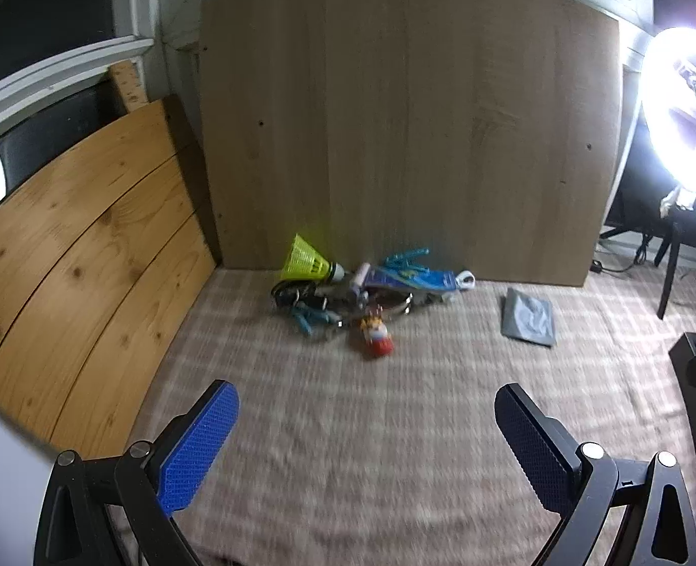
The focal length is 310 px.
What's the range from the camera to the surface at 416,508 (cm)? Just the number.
18.5
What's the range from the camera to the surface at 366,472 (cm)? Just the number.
21.2
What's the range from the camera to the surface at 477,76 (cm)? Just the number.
27.4
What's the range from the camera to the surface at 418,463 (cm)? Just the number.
21.4
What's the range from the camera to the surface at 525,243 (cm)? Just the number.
37.0
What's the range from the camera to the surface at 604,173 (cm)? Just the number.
29.5
